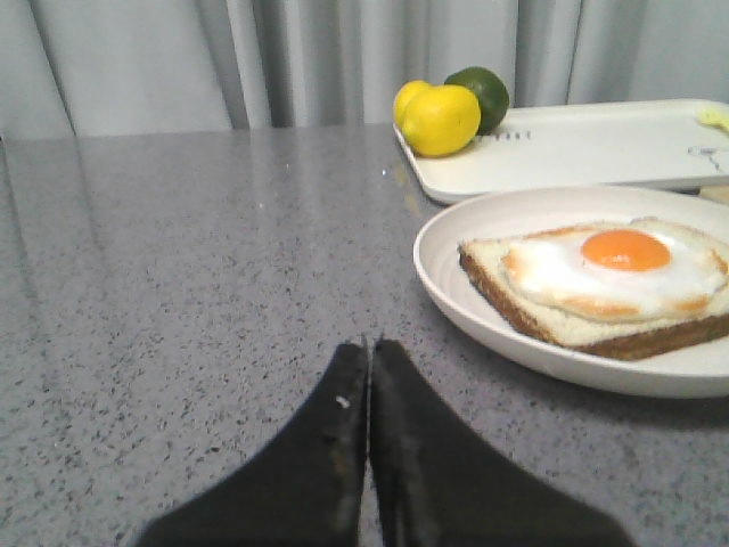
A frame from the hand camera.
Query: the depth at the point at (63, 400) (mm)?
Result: 241 mm
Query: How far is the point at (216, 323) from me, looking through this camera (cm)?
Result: 29.0 cm
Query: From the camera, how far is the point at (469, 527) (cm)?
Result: 5.8 cm
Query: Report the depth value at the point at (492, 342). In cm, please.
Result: 23.1 cm
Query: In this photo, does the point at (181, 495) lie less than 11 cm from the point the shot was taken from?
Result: no
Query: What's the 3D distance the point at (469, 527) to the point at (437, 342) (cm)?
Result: 21.0 cm
